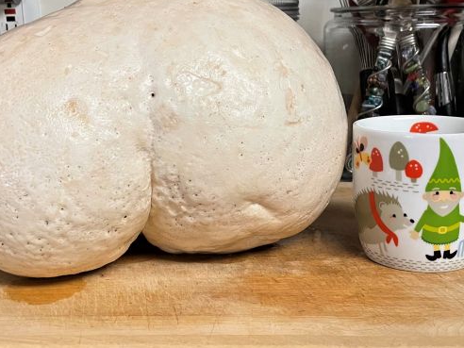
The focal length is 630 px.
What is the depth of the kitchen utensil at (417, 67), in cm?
90.3
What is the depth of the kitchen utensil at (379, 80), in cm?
91.7
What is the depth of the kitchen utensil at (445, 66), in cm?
93.6
